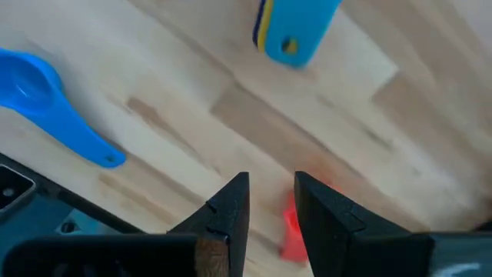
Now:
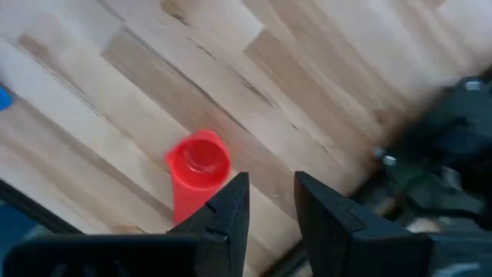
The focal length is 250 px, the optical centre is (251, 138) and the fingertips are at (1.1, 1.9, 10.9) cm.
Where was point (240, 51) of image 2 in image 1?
[367, 99]
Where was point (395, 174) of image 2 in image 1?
out of view
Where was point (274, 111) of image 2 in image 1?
[394, 157]
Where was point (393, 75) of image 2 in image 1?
out of view
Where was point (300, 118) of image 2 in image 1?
[425, 161]
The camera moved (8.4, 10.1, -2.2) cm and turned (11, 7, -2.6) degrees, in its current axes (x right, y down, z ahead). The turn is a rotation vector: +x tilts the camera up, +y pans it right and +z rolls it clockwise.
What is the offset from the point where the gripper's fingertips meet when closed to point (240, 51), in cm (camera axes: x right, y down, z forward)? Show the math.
Same point in image 1: (367, 99)
Lens distortion: small
Corrected for the turn = (367, 99) rotated by (-11, -7, 2.6) degrees = (331, 152)
Disparity in y = 152 - 51 = 101 px
Pixels from centre = 152 - 138 = 14 px
Depth = (focal length * move down - pixels from centre * move ahead) / disparity = (250 * 10.1 - 14 * (-2.2)) / 101 = (2525 - (-30.8)) / 101 = 2555.8 / 101 = 25.3 cm
Right of the camera = (x - centre x) * depth / focal length = (240 - 251) * 25.3 / 250 = -1.1 cm
Down from the camera = (y - centre y) * depth / focal length = (51 - 138) * 25.3 / 250 = -8.8 cm
Offset = (right, down, depth) - fingertips = (-1.1, -8.8, 25.3) - (1.1, 1.9, 10.9) = (-2.2, -10.7, 14.4) cm
Between the fingers? no
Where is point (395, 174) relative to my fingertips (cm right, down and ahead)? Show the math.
Same point in image 1: out of view, so can't triangulate
Estimated depth ~ 26.5 cm
Right of the camera = (x - centre x) * depth / focal length = (395 - 251) * 26.5 / 250 = 15.3 cm
Down from the camera = (y - centre y) * depth / focal length = (174 - 138) * 26.5 / 250 = 3.8 cm
Offset = (right, down, depth) - fingertips = (15.3, 3.8, 26.5) - (1.1, 1.9, 10.9) = (14.2, 1.9, 15.6) cm
Between the fingers? no
